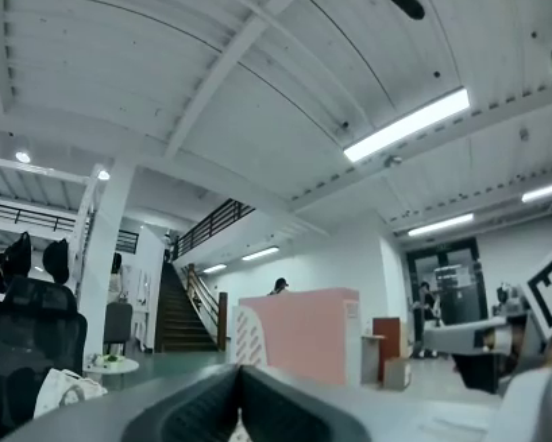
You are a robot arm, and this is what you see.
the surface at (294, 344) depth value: 0.3 m
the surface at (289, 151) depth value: 2.5 m
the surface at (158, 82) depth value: 1.5 m
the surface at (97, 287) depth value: 1.2 m
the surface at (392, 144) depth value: 2.4 m
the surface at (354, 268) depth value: 3.6 m
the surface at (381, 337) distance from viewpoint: 2.7 m
